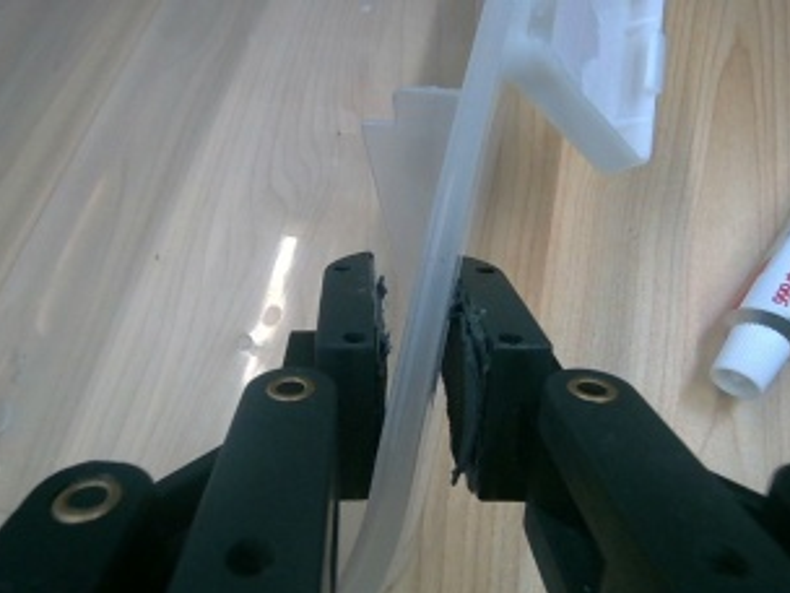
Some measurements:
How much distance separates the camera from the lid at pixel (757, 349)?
That's 6 inches.
